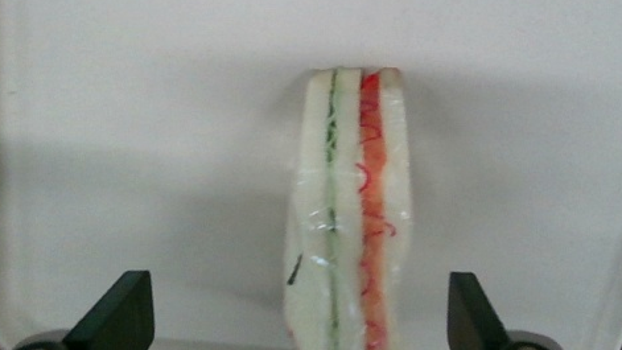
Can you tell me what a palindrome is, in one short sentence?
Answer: A palindrome is a word or phrase that reads the same forwards and backwards.
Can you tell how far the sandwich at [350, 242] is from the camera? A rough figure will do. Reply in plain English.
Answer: 8 inches from the camera.
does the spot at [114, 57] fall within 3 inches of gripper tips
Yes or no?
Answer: no
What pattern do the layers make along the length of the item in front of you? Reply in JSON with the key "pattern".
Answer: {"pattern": "lengthwise stripes"}
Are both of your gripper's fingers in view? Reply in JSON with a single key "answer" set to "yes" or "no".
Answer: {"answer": "yes"}
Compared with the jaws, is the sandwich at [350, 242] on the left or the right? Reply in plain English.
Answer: The sandwich at [350, 242]? right.
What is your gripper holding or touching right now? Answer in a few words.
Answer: Nothing; it's open and empty.
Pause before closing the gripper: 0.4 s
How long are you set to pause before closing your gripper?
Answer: I'm set to pause for 0.4 seconds before closing my gripper.
